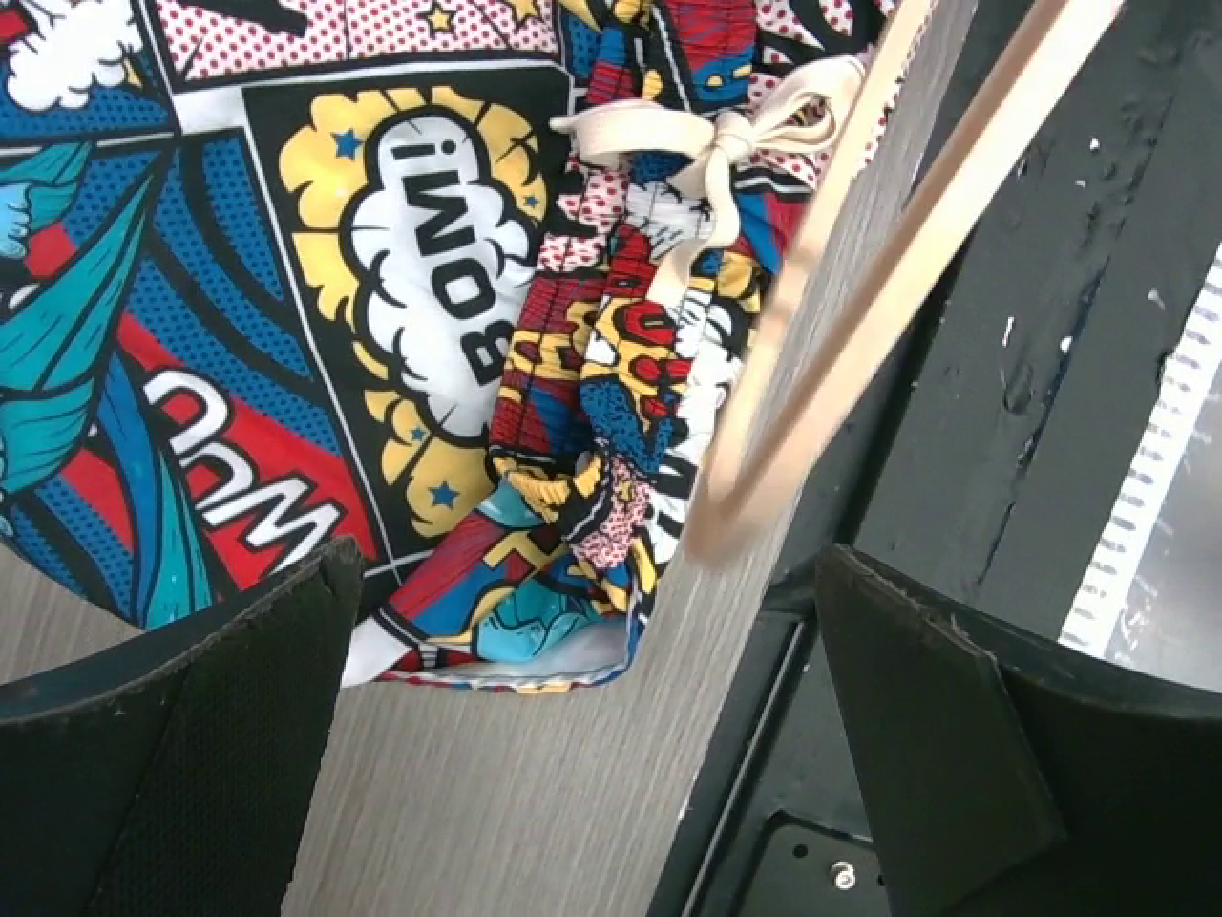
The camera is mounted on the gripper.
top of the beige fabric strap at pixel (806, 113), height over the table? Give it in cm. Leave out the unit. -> 5.8
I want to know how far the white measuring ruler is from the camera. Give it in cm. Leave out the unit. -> 32.8
